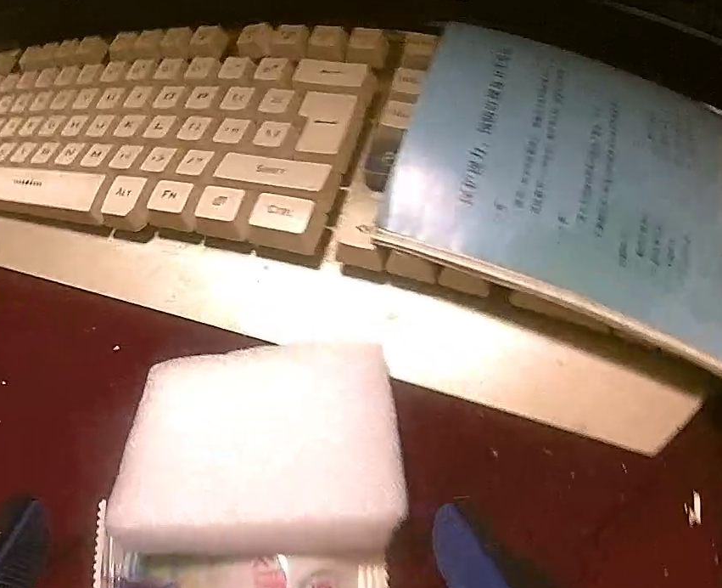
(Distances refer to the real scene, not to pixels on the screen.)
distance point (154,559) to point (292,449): 0.053m
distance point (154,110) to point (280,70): 0.064m
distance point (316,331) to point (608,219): 0.111m
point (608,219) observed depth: 0.163m
